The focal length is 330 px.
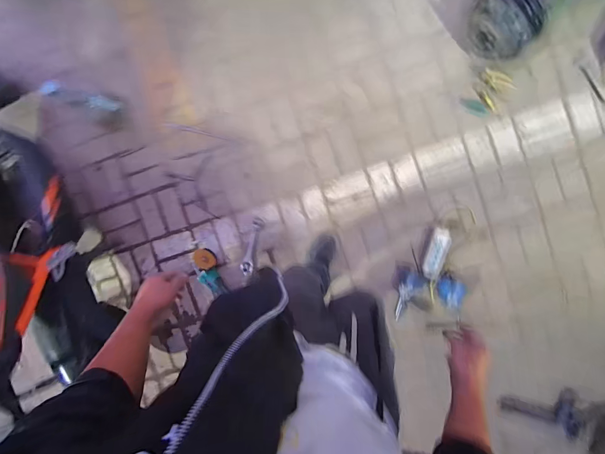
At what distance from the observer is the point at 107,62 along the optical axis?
1.256 m

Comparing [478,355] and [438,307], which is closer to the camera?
[478,355]

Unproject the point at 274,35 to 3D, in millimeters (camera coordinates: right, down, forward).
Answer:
(-109, -743, 1270)

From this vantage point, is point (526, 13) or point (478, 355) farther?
point (526, 13)

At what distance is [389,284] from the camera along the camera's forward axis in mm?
1368

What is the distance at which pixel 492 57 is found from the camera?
1204 millimetres

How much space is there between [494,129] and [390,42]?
541mm

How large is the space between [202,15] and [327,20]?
0.475 metres

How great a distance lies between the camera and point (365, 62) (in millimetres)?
1316

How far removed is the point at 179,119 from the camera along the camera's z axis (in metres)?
1.326

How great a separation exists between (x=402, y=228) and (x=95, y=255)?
1302mm

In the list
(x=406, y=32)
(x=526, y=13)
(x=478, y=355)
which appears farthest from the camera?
(x=406, y=32)

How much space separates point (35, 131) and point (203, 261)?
0.892 metres

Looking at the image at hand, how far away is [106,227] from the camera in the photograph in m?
1.402

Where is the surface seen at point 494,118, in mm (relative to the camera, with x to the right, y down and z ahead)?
(771, -435, 1310)

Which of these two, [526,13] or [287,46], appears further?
[287,46]

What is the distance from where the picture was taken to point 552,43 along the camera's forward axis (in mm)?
1216

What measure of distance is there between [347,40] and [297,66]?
22.0 centimetres

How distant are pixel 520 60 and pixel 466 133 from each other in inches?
12.31

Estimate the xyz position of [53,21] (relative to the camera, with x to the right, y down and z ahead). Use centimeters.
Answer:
(-98.0, -80.7, 128.4)

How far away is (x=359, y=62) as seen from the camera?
1.319 meters

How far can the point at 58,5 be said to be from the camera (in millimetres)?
1253

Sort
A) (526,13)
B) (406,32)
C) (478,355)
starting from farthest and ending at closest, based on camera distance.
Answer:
(406,32), (526,13), (478,355)
